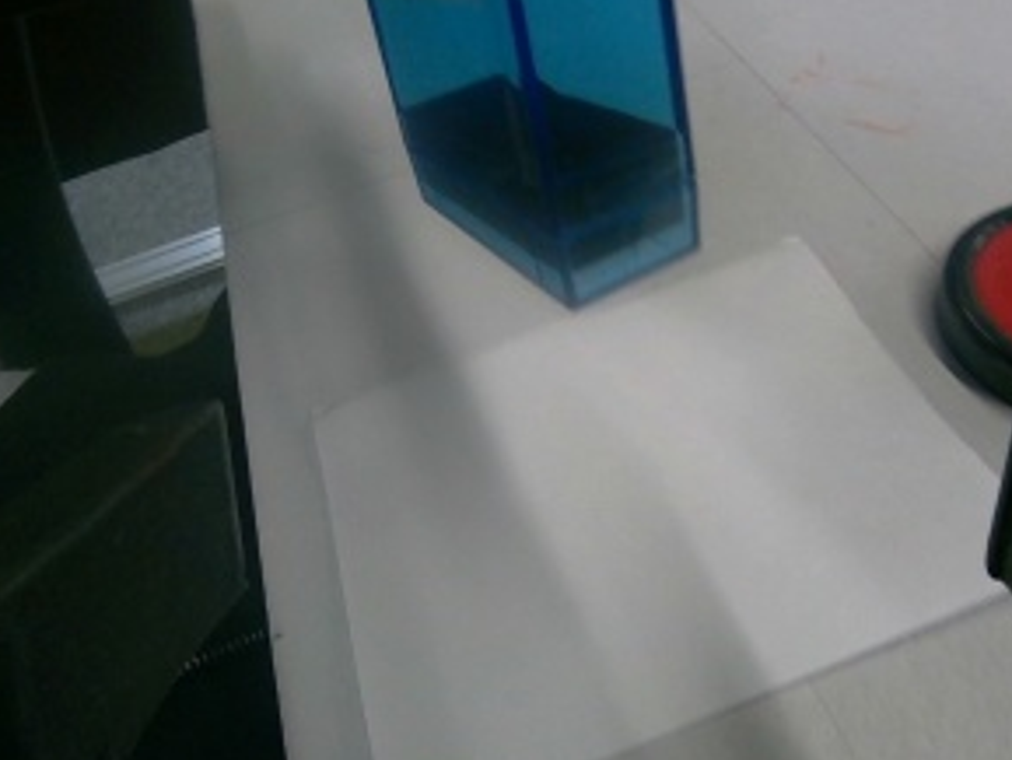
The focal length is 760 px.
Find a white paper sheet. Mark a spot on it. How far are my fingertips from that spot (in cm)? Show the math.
Where the fingertips would meet: at (601, 424), depth ≈ 11.2 cm
White paper sheet: at (663, 506), depth ≈ 18.1 cm
Ahead = object depth - fingertip depth = 18.1 - 11.2 = 6.9 cm
Right of the fingertips ≈ 2.0 cm
Down from the fingertips ≈ 2.3 cm
Straight-line distance = √(ahead² + right² + down²) = √(6.9² + 2.0² + 2.3²) = 7.5 cm
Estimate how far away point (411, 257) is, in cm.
24.3
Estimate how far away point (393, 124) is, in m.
0.286
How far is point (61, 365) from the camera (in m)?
0.311
